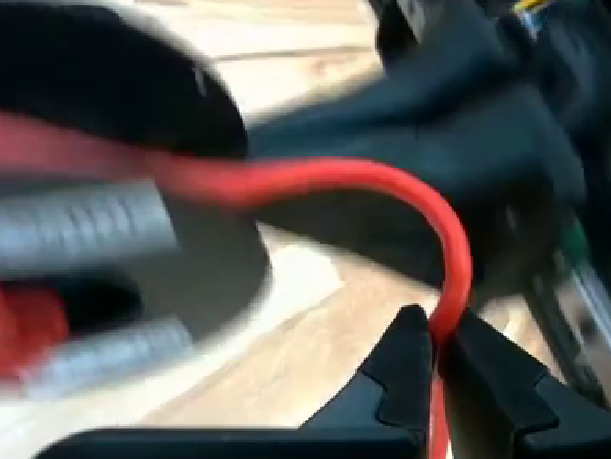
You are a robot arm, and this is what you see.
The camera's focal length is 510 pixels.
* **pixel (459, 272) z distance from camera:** 4 inches
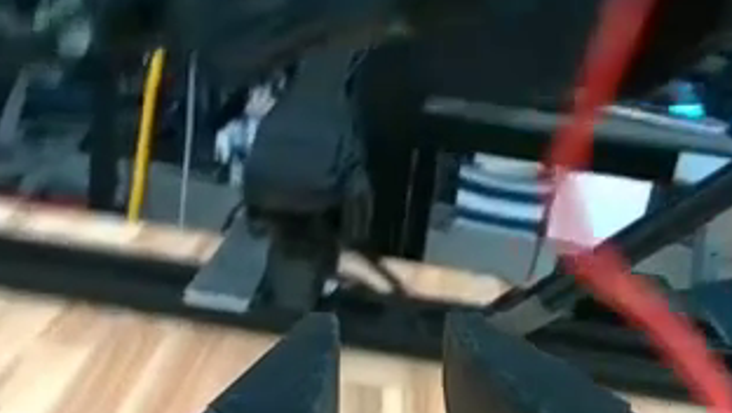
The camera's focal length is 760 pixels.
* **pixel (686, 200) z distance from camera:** 21 inches
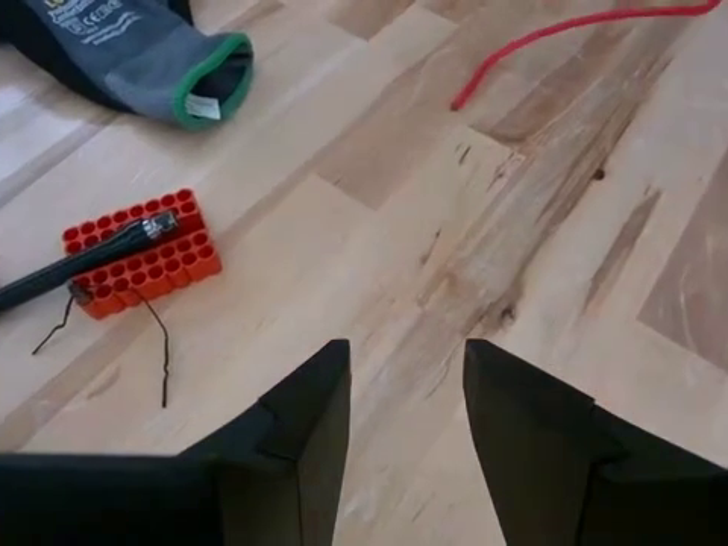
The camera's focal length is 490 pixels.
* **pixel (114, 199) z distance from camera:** 10 inches
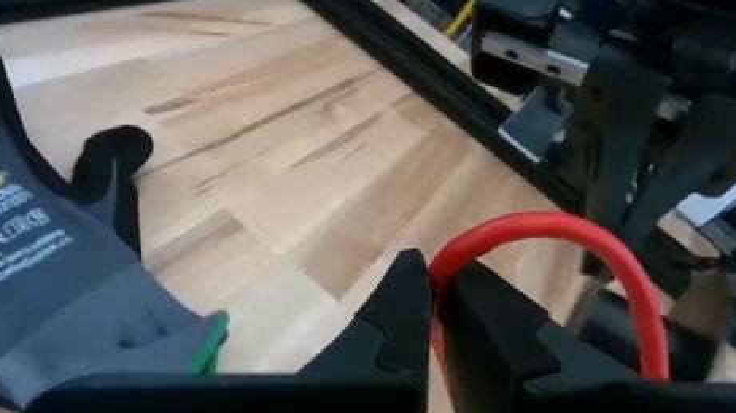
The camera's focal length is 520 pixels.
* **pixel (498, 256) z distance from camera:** 16 inches
